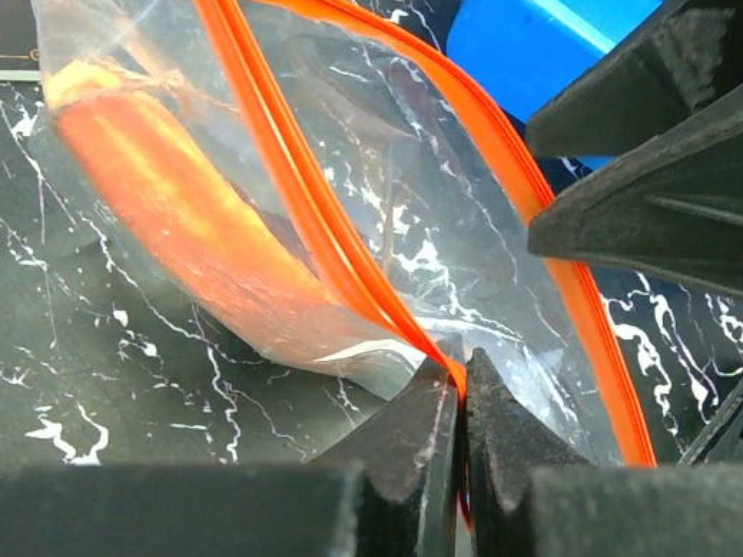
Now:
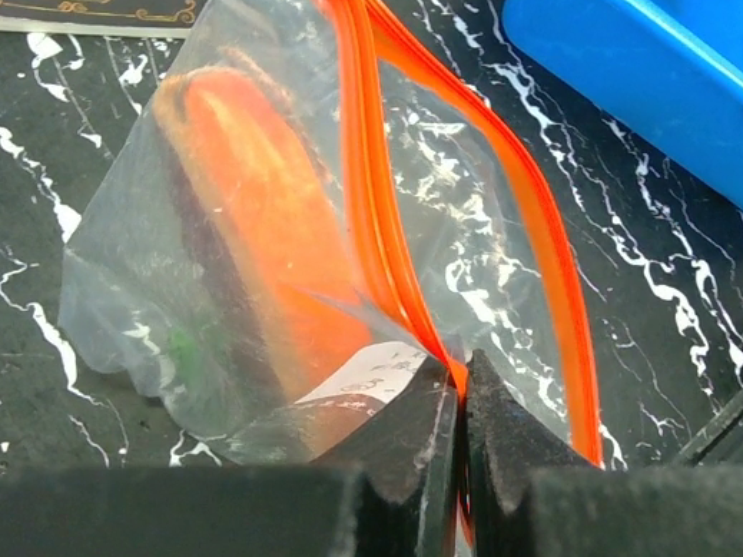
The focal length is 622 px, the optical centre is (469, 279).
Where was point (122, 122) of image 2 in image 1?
[17, 182]
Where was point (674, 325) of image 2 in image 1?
[637, 365]
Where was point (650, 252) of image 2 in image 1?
[609, 291]
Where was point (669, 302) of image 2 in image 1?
[630, 342]
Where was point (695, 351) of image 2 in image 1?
[658, 391]
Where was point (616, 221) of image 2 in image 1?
hidden
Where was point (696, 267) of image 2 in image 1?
[654, 302]
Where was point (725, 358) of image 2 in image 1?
[687, 395]
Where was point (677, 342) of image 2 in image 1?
[641, 383]
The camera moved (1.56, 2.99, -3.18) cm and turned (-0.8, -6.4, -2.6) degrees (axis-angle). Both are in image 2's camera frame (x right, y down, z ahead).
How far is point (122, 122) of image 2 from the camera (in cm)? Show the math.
In image 1: (17, 182)
Lens distortion: too large to triangulate
Depth ≈ 36.0 cm
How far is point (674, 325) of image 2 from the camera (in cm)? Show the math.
In image 1: (637, 365)
Lens distortion: small
With the camera's turn undone = (637, 365) rotated by (0.8, 6.4, 2.6) degrees = (710, 369)
Disparity in y = 369 - 325 = 44 px
Pixels from centre = 369 - 279 = 90 px
Depth = (focal length · move down - pixels from centre · move ahead) / disparity = (622 · 2.99 - 90 · (-3.18)) / 44 = (1859.78 - (-286.2)) / 44 = 2145.98 / 44 = 48.8 cm
